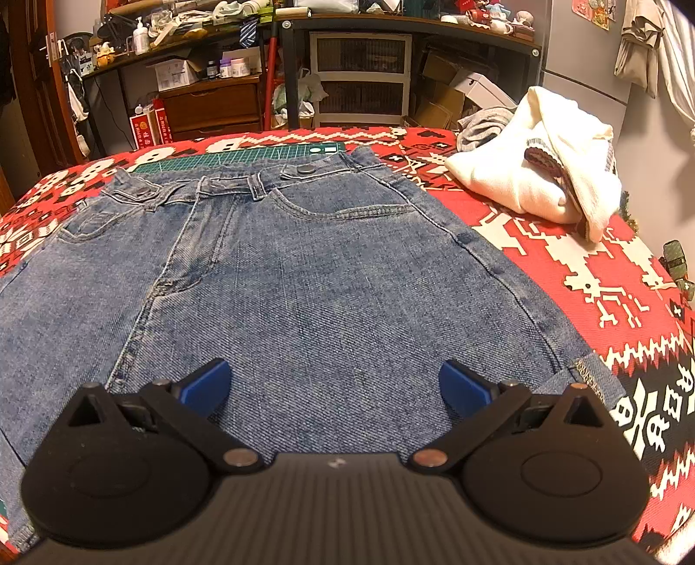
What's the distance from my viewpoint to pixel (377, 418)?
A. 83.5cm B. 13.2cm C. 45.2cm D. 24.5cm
B.
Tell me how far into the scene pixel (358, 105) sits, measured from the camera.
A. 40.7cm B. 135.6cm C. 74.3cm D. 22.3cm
B.
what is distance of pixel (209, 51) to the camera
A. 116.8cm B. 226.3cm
A.
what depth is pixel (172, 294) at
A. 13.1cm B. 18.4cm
B.
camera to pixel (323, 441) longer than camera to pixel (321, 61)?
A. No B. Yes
A.
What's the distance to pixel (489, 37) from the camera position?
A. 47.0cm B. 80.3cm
B.
